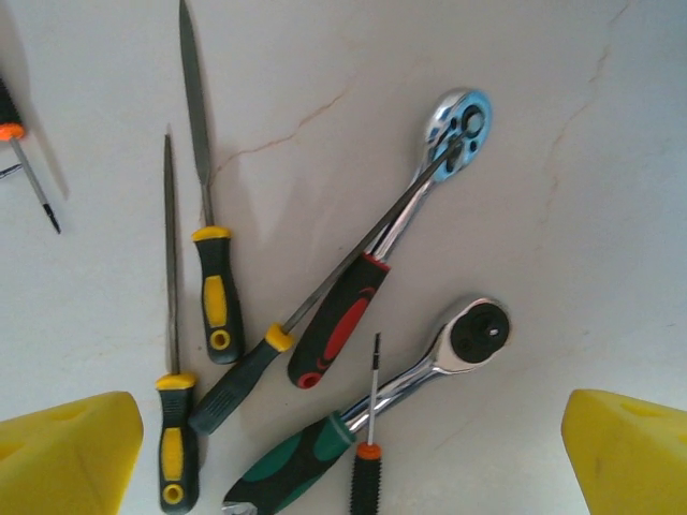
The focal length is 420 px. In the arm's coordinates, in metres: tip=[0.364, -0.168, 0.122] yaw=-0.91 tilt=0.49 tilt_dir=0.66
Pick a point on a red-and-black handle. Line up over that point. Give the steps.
Red-and-black handle: pixel (339, 313)
Where the gripper would land: (351, 342)
Gap right in the picture ≈ -0.004 m
Gap up in the picture ≈ 0.014 m
Picture right, in the arm's axes = (cos(yaw), sin(yaw)) = (cos(-0.91), sin(-0.91)) = (0.614, -0.790)
Picture up, in the arm's axes = (-sin(yaw), cos(yaw)) = (0.790, 0.614)
Move = gap right × picture right + gap up × picture up = -0.004 × (0.614, -0.790) + 0.014 × (0.790, 0.614) = (0.009, 0.012) m
Target = tip + move = (0.364, -0.168) + (0.009, 0.012) = (0.373, -0.156) m
Length of the move = √(0.009² + 0.012²) = 0.015 m
Already lined up (within 0.02 m)? 0.015 < 0.02, so yes
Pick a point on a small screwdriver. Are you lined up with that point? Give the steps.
Small screwdriver: pixel (13, 131)
Where the gripper would land: (351, 342)
Gap right in the picture ≈ -0.154 m
Gap up in the picture ≈ 0.100 m
Picture right, in the arm's axes = (cos(yaw), sin(yaw)) = (cos(-0.91), sin(-0.91)) = (0.614, -0.790)
Picture up, in the arm's axes = (-sin(yaw), cos(yaw)) = (0.790, 0.614)
Move = gap right × picture right + gap up × picture up = -0.154 × (0.614, -0.790) + 0.100 × (0.790, 0.614) = (-0.016, 0.183) m
Target = tip + move = (0.364, -0.168) + (-0.016, 0.183) = (0.348, 0.015) m
Length of the move = √((-0.016)² + 0.183²) = 0.184 m
Lined up (within 0.02 m)? 0.184 ≥ 0.02, so no
